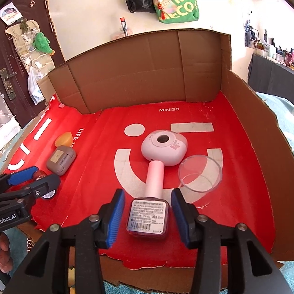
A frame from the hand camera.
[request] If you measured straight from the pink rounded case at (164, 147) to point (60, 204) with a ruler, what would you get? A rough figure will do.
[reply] About 15 cm
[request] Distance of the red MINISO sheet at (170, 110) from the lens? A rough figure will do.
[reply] About 24 cm
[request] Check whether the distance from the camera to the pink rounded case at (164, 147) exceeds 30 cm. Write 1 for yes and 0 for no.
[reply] 0
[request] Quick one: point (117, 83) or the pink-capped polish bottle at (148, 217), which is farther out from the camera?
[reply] Point (117, 83)
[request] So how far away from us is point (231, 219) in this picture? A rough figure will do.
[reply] About 10 cm
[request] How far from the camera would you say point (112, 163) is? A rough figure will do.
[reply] About 17 cm
